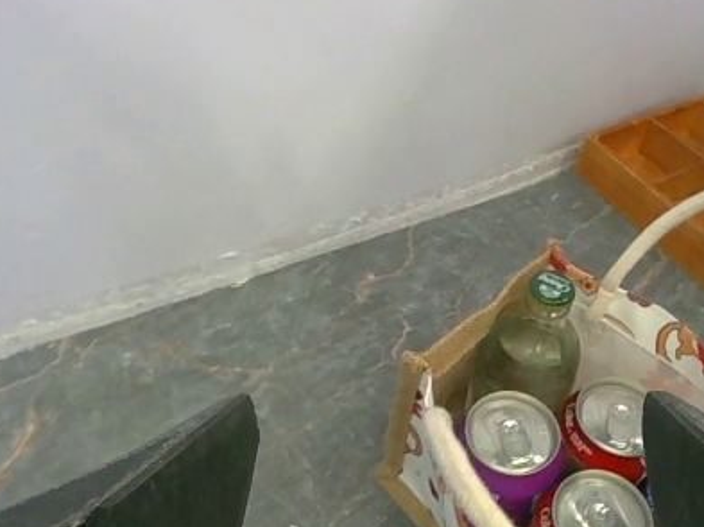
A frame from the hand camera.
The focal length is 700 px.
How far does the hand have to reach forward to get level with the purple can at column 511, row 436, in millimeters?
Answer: around 117 millimeters
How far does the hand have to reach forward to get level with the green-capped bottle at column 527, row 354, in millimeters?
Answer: around 168 millimeters
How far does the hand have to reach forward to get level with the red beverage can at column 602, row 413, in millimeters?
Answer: around 137 millimeters
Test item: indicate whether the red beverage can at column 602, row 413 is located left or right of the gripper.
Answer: right
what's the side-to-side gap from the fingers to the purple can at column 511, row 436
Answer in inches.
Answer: right 1.3 inches
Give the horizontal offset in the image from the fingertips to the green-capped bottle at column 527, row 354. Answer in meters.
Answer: right 0.046 meters
